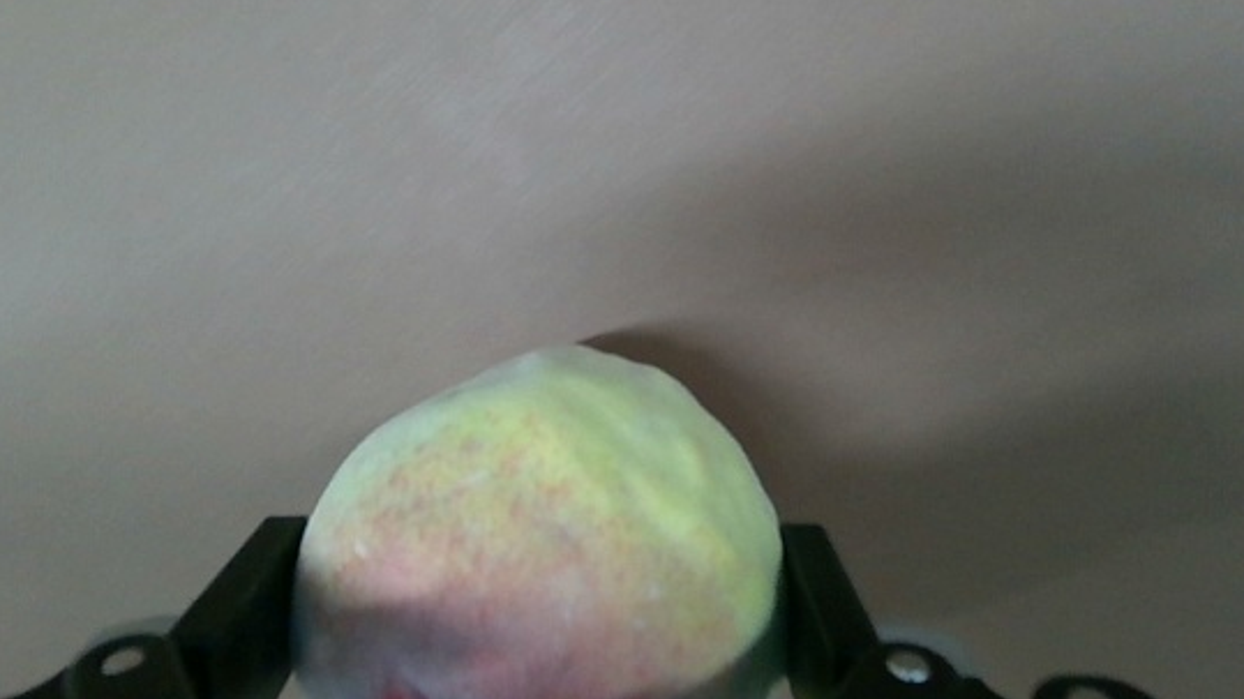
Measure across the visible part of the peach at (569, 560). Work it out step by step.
Real size ≈ 7.2 cm
Edges: (301, 560), (778, 560)
Size in pixels = 778 - 301 = 477 px
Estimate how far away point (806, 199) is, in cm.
17.0
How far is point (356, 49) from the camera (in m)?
0.185
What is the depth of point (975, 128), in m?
0.163
